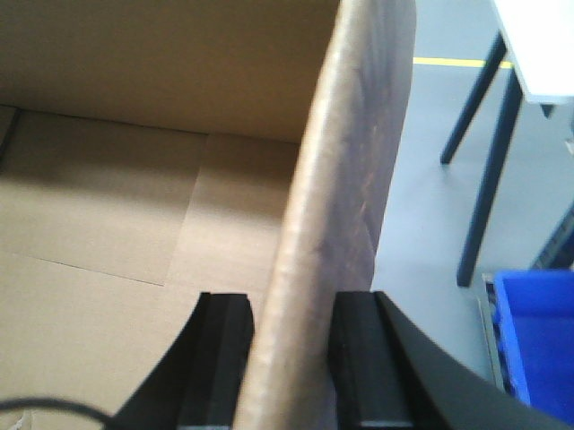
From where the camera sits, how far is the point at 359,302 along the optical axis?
0.334ft

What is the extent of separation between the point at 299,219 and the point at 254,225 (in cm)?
23.4

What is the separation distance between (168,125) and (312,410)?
0.288m

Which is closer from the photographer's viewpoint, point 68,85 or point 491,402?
point 491,402

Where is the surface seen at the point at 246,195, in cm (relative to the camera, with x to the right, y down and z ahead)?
(-3.0, -0.4, 33.3)

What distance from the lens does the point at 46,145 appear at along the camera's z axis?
1.266 feet

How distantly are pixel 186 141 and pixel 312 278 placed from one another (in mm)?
289

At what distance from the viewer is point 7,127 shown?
1.268 ft

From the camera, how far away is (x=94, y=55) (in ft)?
0.920

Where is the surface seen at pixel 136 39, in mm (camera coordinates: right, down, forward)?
(-84, -92, 250)

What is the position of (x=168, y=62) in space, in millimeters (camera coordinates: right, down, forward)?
(-70, -84, 265)

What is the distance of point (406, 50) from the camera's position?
7.86 inches

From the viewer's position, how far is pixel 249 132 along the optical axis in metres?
0.328

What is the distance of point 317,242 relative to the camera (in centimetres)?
9.7

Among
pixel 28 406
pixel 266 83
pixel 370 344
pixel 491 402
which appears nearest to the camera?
pixel 491 402

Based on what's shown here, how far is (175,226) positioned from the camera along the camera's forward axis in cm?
34.2

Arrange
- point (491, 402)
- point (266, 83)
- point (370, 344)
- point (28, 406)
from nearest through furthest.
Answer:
point (491, 402) < point (370, 344) < point (266, 83) < point (28, 406)

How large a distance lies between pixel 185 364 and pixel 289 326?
0.021 m

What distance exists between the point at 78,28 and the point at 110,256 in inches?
6.73

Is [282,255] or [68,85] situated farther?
[68,85]

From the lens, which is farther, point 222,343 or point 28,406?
point 28,406

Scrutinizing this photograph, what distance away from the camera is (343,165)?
0.358 ft

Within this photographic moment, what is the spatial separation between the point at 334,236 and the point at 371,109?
0.046 metres
